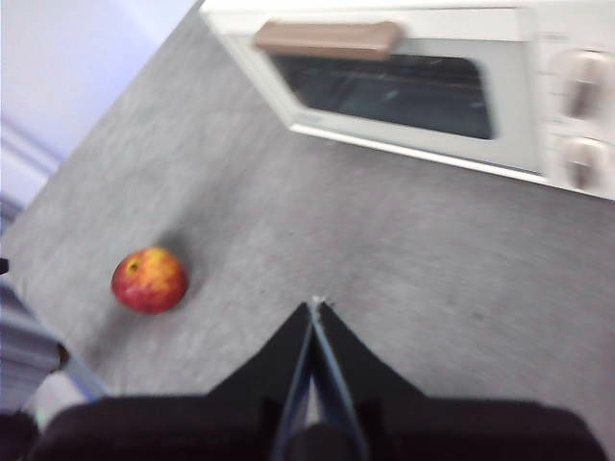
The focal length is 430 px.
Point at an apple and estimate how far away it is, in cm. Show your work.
Location: (149, 279)
Edges: (125, 257), (174, 306)
Apparent span = √((174 - 125)² + (306 - 257)²) = 69 px
Physical span ≈ 7.8 cm
Distance from the camera = focal length · physical span / apparent span = 430 · 7.8 / 69 = 48.6 cm
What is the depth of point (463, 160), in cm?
39.9
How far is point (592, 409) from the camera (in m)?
0.298
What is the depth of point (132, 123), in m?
0.777
